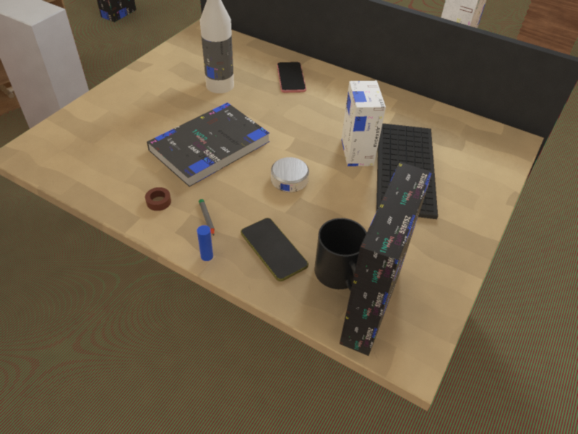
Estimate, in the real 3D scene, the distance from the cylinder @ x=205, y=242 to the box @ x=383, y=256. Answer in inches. 15.5
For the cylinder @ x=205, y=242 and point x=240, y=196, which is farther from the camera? point x=240, y=196
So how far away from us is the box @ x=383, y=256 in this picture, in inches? 27.6
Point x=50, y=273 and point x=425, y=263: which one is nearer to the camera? point x=425, y=263
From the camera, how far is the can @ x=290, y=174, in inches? 44.9
